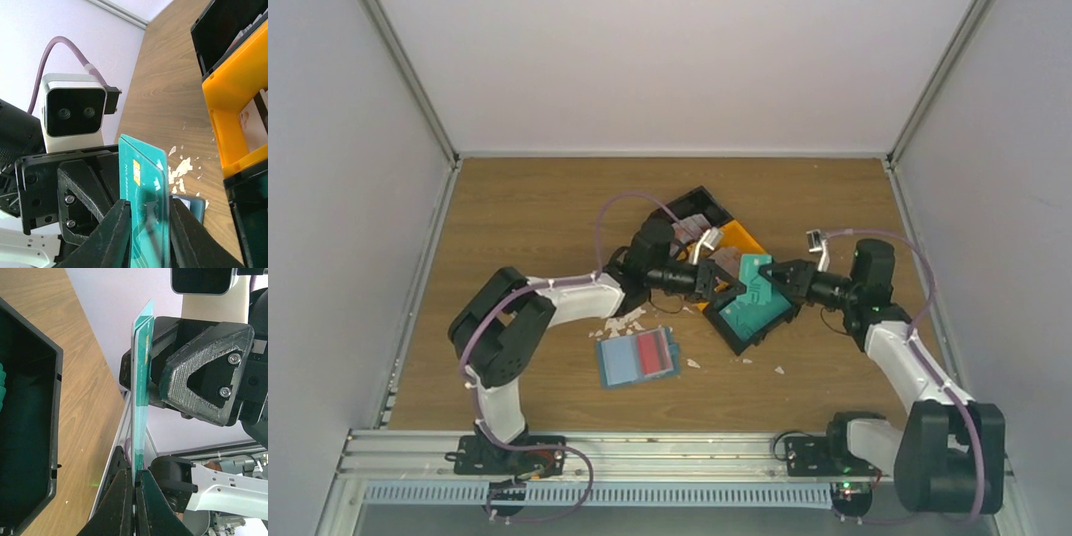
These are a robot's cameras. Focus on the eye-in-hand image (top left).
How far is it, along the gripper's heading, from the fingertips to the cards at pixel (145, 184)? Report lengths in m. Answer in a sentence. The forward distance from the fingertips along the tool axis to the cards at pixel (145, 184) is 0.006 meters.
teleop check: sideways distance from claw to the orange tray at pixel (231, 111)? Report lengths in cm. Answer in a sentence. Measured sideways from the fingers, the position of the orange tray at pixel (231, 111) is 10.9 centimeters to the right.
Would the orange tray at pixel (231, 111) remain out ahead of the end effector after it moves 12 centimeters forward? yes
